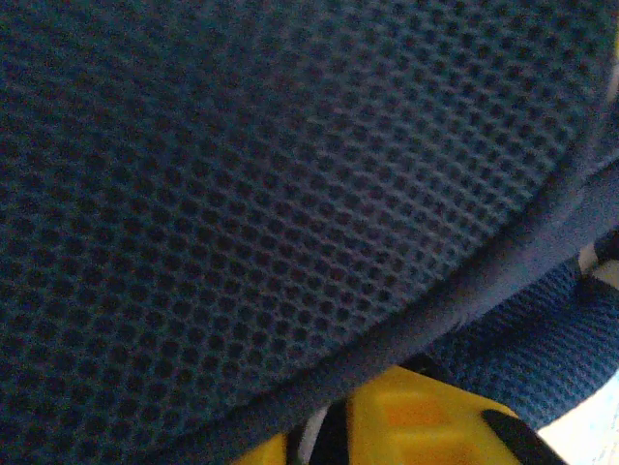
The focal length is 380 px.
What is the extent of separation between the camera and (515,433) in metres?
0.058

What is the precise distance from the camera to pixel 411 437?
58 mm

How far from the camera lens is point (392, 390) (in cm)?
7.1

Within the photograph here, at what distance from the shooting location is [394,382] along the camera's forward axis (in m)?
0.074

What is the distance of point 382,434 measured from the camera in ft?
0.189

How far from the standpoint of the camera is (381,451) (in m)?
0.054

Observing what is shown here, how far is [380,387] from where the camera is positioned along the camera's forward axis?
2.82 inches

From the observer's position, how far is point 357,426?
62 mm

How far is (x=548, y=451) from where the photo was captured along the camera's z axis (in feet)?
0.177
